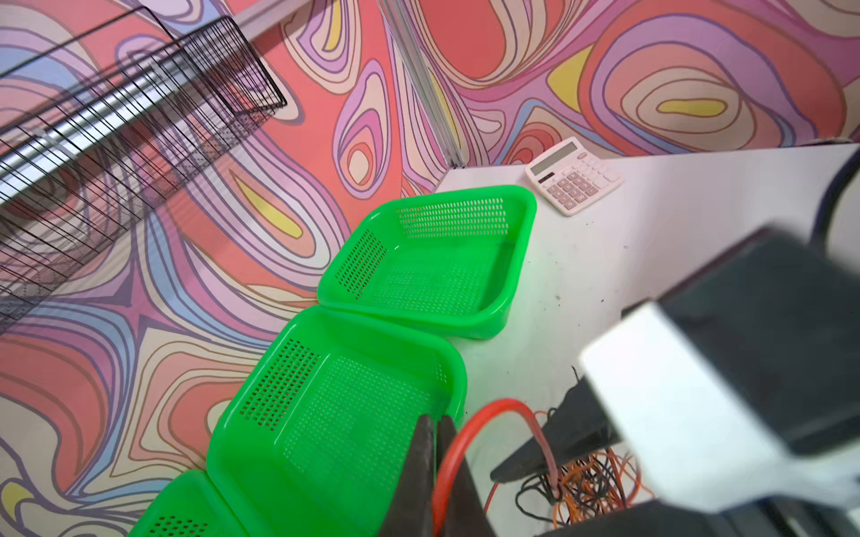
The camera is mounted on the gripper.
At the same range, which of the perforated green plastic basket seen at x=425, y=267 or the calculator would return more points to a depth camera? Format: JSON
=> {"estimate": "the perforated green plastic basket"}
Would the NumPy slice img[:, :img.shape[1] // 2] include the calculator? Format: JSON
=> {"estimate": "no"}
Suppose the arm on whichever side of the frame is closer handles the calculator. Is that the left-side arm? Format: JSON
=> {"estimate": "no"}
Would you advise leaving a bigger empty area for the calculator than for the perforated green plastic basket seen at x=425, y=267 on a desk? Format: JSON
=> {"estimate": "no"}
